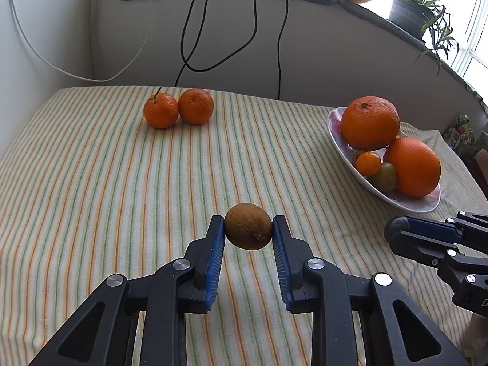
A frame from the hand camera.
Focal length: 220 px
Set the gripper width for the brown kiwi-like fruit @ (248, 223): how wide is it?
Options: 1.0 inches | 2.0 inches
1.0 inches

